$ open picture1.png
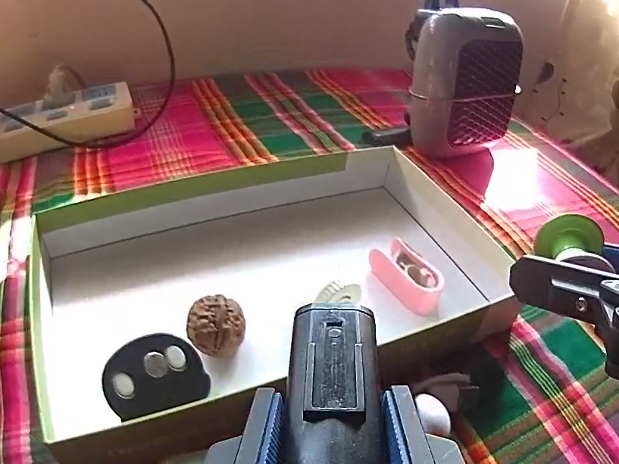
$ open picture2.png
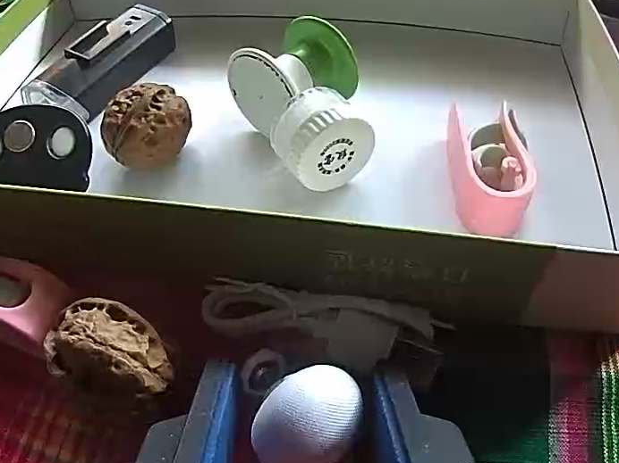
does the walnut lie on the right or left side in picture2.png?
left
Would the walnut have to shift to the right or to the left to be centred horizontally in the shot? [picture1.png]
right
